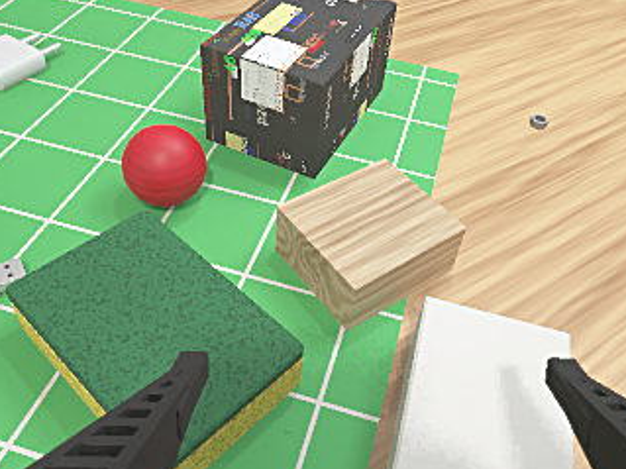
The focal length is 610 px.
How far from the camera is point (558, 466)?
0.640 ft

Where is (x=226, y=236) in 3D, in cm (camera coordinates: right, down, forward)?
(-4.1, 0.1, 29.3)

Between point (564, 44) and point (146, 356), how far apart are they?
397mm

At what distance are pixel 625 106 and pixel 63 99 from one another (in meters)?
0.361

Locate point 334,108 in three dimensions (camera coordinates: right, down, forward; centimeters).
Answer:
(1.1, -6.5, 31.1)

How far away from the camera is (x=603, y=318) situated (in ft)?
0.909

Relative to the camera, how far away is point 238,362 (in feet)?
0.714

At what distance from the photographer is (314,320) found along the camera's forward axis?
0.263 m

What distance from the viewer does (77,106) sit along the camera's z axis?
0.355 meters

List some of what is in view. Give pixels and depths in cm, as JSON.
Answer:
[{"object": "block", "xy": [479, 411], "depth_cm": 20.7}, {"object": "sponge", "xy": [142, 324], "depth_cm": 22.6}, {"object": "ball", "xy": [163, 165], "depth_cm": 27.6}, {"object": "box", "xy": [297, 71], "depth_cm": 28.7}, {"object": "nut", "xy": [538, 122], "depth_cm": 37.3}]

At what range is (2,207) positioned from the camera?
0.974 ft

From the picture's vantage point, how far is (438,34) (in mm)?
453

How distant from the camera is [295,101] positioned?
0.295 meters
